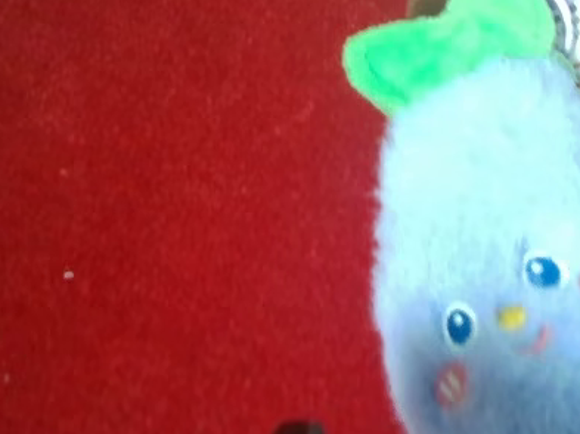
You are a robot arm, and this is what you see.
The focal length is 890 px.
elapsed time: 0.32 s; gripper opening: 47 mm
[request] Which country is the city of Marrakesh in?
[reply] Marrakesh is in Morocco.
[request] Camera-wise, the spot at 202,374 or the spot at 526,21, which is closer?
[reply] the spot at 526,21
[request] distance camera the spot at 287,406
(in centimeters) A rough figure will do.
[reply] 20 centimeters
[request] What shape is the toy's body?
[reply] It is long and rounded, like an oval.
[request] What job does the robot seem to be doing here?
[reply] Possibly reaching for a soft toy
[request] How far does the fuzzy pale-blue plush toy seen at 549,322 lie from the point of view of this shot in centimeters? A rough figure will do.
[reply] 14 centimeters
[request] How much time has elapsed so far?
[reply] The elapsed time is 0.32 s.
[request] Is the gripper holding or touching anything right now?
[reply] I can't see it clearly holding or touching anything, as only a small dark bit shows at the bottom edge.
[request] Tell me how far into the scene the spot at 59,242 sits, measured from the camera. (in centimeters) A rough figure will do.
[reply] 21 centimeters
